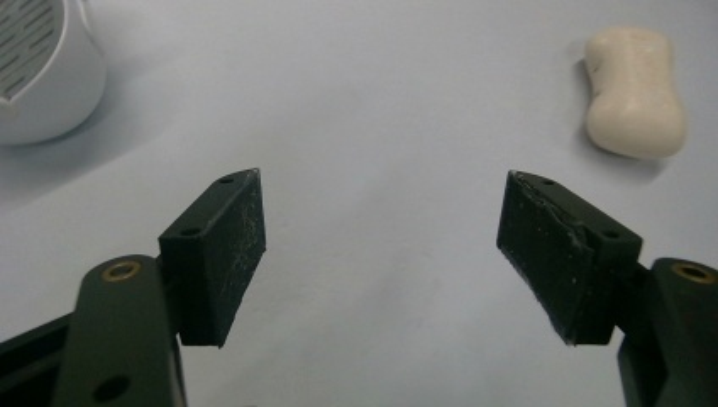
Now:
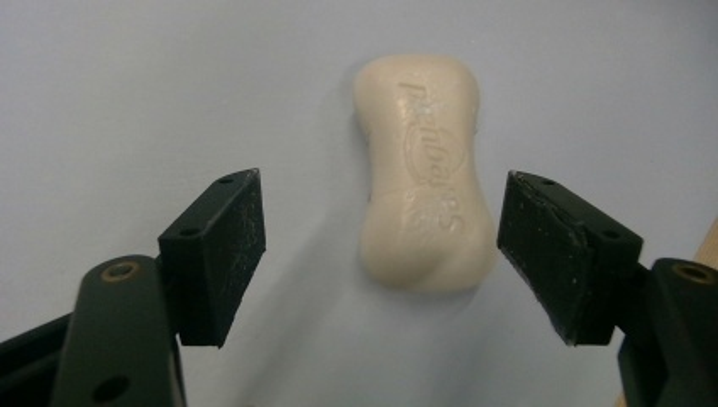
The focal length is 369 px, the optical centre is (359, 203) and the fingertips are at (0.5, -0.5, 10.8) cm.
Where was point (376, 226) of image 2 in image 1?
[607, 103]
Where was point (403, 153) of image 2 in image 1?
[632, 65]
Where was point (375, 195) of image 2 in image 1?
[606, 90]
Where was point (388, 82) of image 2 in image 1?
[623, 33]
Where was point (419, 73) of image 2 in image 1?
[641, 32]
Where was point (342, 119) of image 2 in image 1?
[568, 65]
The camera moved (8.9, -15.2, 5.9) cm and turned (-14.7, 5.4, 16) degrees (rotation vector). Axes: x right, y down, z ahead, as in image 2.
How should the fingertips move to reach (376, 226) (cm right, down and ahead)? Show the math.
Same point in image 1: (607, 103)
Lens distortion: small
With the camera's turn undone = (607, 103) rotated by (14.7, -5.4, -16) degrees = (536, -67)
Shift in y = -67 − 226 = -293 px
Pixels from centre = -67 − 203 = -270 px
Depth = (focal length × move down − pixels from centre × move ahead) / shift = (369 × (-15.2) − (-270) × 5.9) / (-293) = (-5608.8 − (-1593)) / (-293) = -4015.8 / (-293) = 13.7 cm
Right of the camera = (x − centre x) × depth / focal length = (376 − 359) × 13.7 / 369 = 0.6 cm
Down from the camera = (y − centre y) × depth / focal length = (226 − 203) × 13.7 / 369 = 0.9 cm
From the fingertips = (right, down, depth) − fingertips = (0.6, 0.9, 13.7) − (0.5, -0.5, 10.8) = (0.1, 1.4, 2.9) cm
Between the fingers? no
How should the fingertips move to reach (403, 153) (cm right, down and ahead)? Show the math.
Same point in image 1: (632, 65)
Lens distortion: small
With the camera's turn undone = (632, 65) rotated by (14.7, -5.4, -16) degrees = (556, -120)
Shift in y = -120 − 153 = -273 px
Pixels from centre = -120 − 203 = -323 px
Depth = (focal length × move down − pixels from centre × move ahead) / shift = (369 × (-15.2) − (-323) × 5.9) / (-273) = (-5608.8 − (-1905.7)) / (-273) = -3703.1 / (-273) = 13.6 cm
Right of the camera = (x − centre x) × depth / focal length = (403 − 359) × 13.6 / 369 = 1.6 cm
Down from the camera = (y − centre y) × depth / focal length = (153 − 203) × 13.6 / 369 = -1.8 cm
From the fingertips = (right, down, depth) − fingertips = (1.6, -1.8, 13.6) − (0.5, -0.5, 10.8) = (1.1, -1.3, 2.8) cm
Between the fingers? no
